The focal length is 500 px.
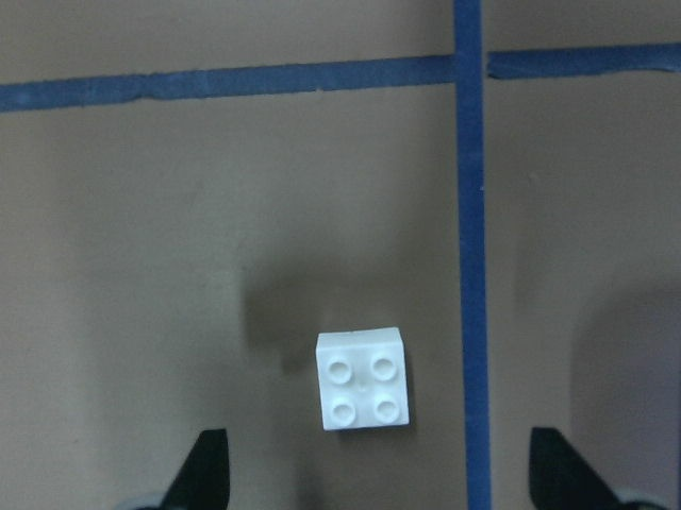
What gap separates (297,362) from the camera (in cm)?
19.4

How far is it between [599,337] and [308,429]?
0.393ft

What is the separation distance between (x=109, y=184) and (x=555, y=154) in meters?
0.16

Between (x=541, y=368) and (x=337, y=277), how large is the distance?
0.09 metres

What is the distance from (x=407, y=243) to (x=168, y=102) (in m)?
0.10

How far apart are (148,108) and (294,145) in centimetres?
5.2

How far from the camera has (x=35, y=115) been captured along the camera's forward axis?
17.3 cm

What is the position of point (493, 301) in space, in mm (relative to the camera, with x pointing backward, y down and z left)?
(-188, 18, -54)

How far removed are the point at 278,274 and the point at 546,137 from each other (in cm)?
10.8

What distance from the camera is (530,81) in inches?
6.71

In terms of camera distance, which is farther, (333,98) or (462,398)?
(462,398)

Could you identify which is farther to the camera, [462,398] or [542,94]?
[462,398]

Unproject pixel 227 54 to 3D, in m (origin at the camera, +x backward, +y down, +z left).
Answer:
(-0.170, -0.068, 0.042)

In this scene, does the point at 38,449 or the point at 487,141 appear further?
the point at 38,449

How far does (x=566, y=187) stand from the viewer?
0.18 m

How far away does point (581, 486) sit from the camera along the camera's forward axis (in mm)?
108

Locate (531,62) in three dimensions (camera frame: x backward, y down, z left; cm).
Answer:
(-16.9, -6.5, -6.2)

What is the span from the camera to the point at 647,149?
17.5 centimetres

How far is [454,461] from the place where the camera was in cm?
20.2

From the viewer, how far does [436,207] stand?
7.12 inches

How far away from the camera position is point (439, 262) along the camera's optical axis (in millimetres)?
185
